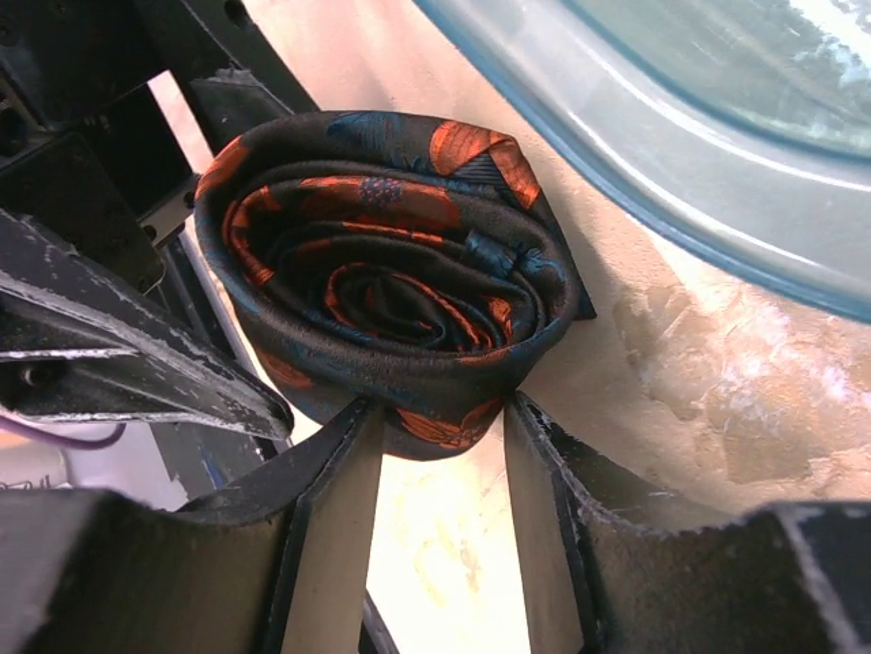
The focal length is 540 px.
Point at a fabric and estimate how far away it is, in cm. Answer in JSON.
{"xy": [388, 255], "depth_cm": 14.1}
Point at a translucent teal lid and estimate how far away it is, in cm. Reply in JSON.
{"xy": [715, 116], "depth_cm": 12.7}
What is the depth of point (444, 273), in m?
0.139
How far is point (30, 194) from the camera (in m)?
0.137
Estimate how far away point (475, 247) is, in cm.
13.5
